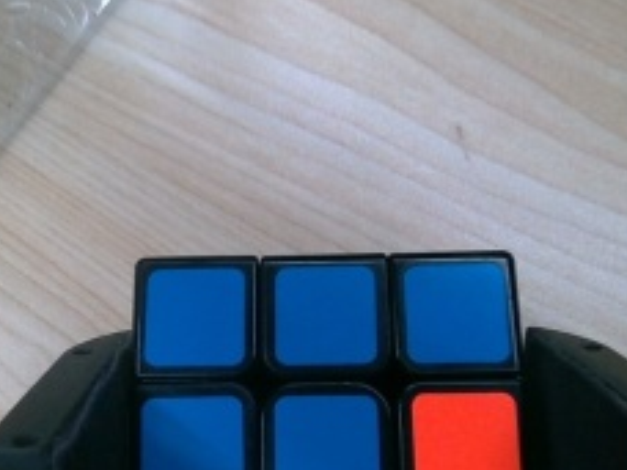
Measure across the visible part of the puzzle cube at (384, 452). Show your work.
Actual size ≈ 5.6 cm
Edges: (136, 452), (523, 452)
Size in pixels = 523 - 136 = 387 px
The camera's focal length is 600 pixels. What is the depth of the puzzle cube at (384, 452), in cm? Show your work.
Depth = focal length * actual size / size in pixels = 600 * 5.6 / 387 = 8.7 cm
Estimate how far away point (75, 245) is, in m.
0.148
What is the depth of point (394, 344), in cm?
9.0
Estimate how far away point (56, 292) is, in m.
0.146
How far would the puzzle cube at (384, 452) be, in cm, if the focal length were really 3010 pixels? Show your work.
Depth = focal length * actual size / size in pixels = 3010 * 5.6 / 387 = 43.6 cm
